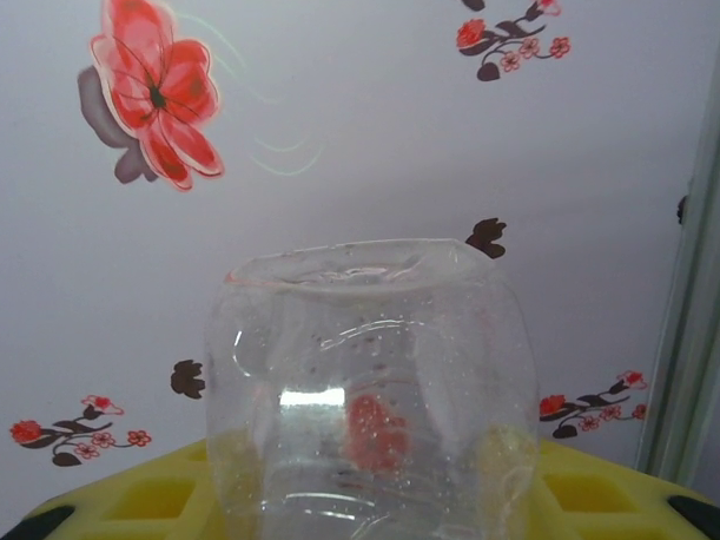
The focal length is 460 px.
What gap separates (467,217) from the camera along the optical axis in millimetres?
334

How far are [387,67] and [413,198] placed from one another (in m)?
0.088

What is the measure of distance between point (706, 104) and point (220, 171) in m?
0.329

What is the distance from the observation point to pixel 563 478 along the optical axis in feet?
0.228

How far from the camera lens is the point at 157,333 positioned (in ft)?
1.207

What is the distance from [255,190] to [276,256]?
5.1 centimetres

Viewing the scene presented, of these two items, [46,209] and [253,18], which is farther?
[46,209]

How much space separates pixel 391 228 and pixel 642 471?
371 millimetres

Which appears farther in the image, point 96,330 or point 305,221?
point 96,330

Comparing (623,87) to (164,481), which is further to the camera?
(623,87)

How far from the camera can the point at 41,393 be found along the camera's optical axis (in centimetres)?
39.0

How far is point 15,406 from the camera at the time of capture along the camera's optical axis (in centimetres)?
39.4

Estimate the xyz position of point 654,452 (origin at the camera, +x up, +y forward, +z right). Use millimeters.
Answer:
(-175, 436, 284)

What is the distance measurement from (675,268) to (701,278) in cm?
2.1

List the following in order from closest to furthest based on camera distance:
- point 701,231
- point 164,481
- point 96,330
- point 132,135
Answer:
point 164,481 < point 132,135 < point 701,231 < point 96,330

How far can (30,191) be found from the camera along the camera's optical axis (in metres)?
0.311

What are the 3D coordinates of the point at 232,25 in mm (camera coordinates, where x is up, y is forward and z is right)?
(146, 272, -76)

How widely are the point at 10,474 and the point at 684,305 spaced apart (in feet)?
2.031

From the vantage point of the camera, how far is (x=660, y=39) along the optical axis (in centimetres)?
28.5

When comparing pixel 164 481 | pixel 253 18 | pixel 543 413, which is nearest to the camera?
pixel 164 481

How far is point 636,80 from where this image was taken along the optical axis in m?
0.296

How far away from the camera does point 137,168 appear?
30.7 centimetres

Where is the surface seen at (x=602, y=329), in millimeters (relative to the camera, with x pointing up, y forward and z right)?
(-50, 386, 206)
